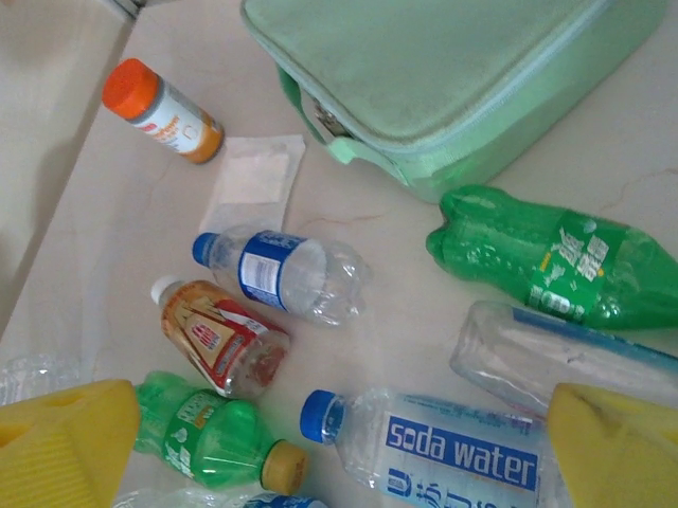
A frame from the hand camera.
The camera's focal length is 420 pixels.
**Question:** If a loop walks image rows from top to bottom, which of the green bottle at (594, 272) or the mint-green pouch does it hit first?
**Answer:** the mint-green pouch

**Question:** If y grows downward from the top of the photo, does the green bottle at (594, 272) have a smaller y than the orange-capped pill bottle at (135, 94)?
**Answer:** no

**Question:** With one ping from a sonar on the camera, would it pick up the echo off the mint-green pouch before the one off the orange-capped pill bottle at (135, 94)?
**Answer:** yes

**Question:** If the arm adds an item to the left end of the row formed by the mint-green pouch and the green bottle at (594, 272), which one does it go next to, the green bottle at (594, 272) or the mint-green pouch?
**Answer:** the mint-green pouch

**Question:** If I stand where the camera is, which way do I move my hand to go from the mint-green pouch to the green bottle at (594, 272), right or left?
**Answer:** right

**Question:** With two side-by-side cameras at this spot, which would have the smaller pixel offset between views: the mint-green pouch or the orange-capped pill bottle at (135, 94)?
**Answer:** the orange-capped pill bottle

